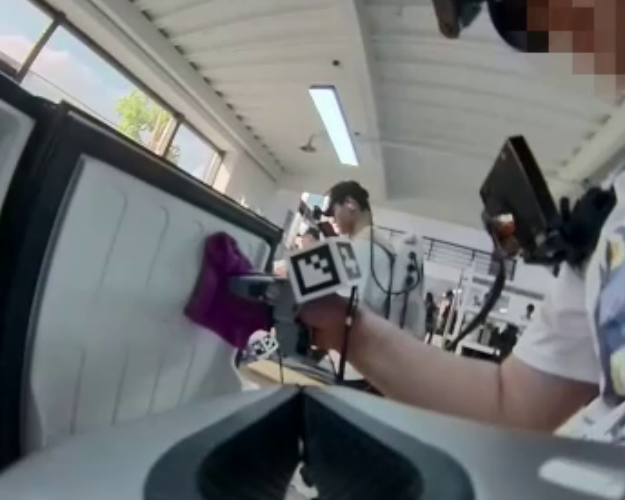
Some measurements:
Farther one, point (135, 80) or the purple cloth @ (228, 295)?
point (135, 80)

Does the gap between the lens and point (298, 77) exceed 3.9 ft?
Yes

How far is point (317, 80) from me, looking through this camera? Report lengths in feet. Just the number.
7.4

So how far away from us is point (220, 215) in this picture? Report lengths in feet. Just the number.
1.2

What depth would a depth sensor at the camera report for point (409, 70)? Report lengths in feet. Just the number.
5.9

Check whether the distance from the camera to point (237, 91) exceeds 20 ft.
No

